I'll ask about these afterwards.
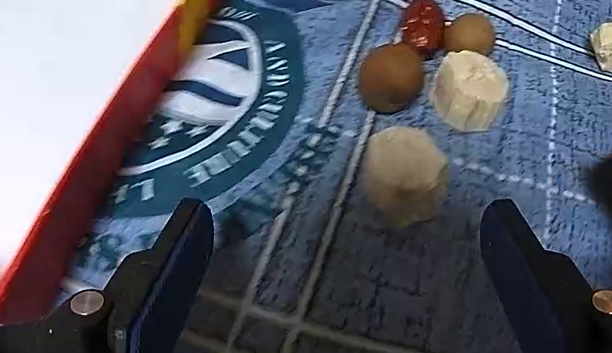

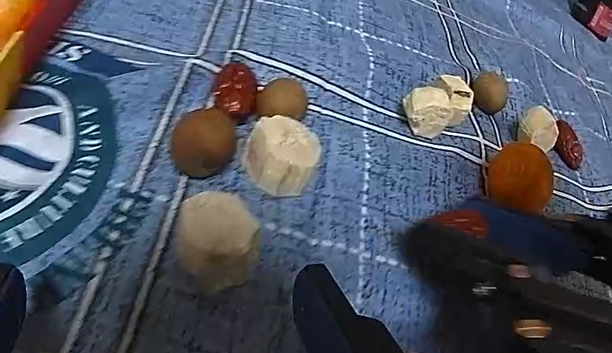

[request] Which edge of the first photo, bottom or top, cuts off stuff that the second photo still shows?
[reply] Top.
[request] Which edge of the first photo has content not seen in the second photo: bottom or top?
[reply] Bottom.
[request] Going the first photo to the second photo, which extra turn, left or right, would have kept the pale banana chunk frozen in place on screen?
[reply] Left.
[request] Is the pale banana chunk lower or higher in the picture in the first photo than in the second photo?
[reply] Higher.
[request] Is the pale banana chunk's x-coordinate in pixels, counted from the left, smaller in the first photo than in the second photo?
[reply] No.
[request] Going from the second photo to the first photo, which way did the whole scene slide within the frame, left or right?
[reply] Right.
